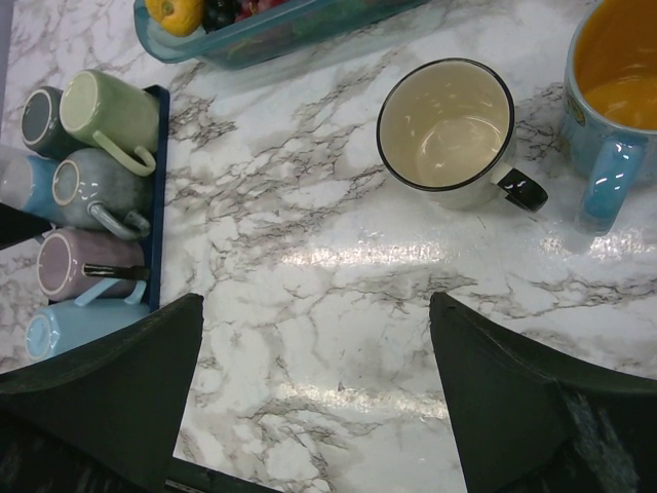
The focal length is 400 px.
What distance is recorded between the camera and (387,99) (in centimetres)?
28.0

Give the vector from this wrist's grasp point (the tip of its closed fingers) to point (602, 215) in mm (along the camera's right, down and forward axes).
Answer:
(150, -37, 63)

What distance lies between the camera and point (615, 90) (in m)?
0.285

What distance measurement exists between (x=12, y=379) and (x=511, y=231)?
31.6 cm

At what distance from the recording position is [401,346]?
347 millimetres

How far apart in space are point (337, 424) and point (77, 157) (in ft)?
1.321

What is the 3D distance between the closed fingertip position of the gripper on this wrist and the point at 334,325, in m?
0.236

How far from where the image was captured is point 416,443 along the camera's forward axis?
334 mm

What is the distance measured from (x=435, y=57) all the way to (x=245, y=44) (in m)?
0.190

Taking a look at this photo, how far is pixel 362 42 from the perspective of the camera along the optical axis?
393mm

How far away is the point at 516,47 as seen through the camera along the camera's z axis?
32.6 cm

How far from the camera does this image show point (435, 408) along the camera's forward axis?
0.330 meters

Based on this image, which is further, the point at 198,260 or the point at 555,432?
the point at 198,260

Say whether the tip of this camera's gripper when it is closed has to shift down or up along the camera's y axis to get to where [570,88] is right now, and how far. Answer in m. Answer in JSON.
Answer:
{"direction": "up", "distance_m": 0.101}

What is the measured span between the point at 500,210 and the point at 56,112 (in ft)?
1.673

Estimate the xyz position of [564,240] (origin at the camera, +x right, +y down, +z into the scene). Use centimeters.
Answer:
(17.3, -0.6, 29.8)

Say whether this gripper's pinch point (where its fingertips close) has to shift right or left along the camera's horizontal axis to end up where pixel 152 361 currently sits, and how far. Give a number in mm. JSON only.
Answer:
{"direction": "left", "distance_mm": 41}

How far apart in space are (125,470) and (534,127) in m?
0.337

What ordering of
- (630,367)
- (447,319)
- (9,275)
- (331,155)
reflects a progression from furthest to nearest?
1. (9,275)
2. (331,155)
3. (630,367)
4. (447,319)

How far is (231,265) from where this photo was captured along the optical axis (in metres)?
0.443

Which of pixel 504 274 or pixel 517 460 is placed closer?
pixel 517 460

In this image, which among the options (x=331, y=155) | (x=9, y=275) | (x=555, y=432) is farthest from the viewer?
(x=9, y=275)

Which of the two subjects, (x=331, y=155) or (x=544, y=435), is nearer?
(x=544, y=435)

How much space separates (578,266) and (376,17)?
287 millimetres

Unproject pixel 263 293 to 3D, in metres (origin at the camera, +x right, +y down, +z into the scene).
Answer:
(-0.071, 0.046, 0.419)

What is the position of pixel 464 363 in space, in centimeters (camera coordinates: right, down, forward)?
(3.6, 3.1, 10.9)

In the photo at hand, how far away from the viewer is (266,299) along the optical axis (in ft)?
1.369
